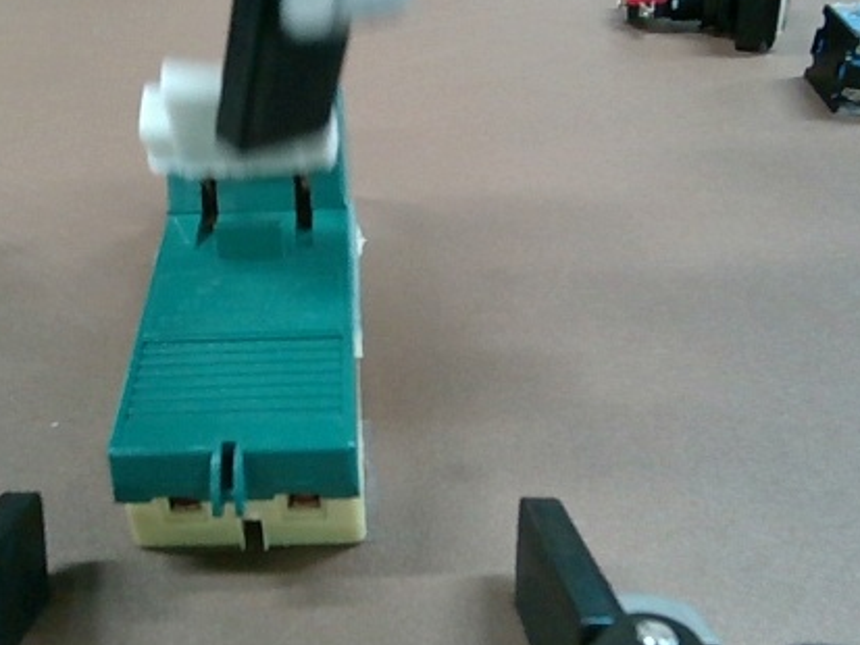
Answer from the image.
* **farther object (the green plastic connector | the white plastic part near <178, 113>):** The white plastic part.
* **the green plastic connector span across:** 4.2 centimeters.
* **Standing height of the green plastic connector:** 3.5 centimeters.
